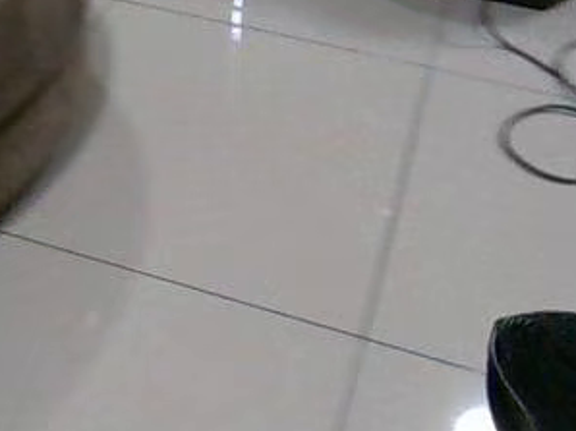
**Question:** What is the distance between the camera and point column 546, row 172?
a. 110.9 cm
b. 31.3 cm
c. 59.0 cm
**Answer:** a

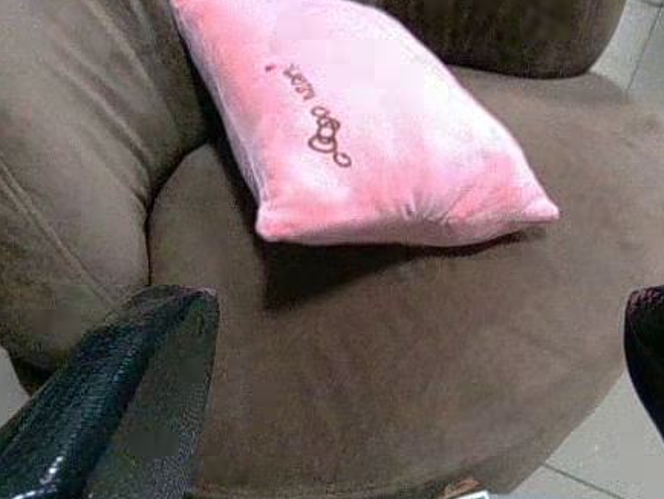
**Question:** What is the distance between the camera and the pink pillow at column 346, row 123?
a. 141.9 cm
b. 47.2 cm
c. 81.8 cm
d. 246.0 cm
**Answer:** b

